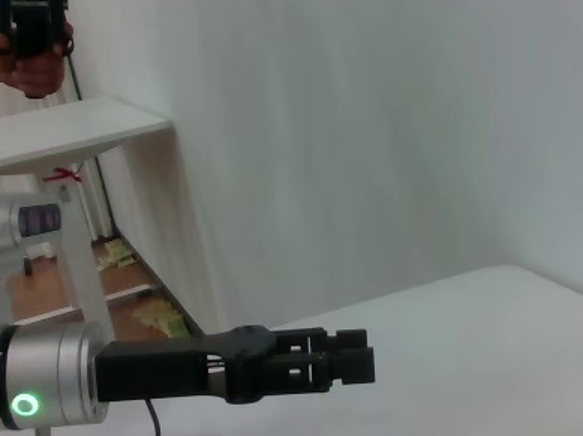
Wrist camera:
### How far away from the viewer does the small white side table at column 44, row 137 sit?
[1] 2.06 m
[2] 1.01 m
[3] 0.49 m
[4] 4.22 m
[1]

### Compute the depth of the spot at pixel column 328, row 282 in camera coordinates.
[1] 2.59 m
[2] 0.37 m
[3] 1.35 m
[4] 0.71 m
[3]

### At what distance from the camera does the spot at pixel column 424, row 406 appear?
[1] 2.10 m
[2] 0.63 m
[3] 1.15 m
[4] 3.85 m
[2]

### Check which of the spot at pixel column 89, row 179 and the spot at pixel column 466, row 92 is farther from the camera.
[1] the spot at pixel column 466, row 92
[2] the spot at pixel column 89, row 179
[2]

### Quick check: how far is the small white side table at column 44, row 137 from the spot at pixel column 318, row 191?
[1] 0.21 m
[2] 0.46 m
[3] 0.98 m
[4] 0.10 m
[3]

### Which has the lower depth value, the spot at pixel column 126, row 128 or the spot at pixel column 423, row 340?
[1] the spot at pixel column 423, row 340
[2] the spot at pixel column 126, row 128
[1]

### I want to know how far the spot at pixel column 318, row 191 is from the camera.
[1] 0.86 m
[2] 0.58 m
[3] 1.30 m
[3]

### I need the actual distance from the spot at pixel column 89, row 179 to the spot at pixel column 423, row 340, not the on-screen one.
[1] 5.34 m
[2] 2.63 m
[2]

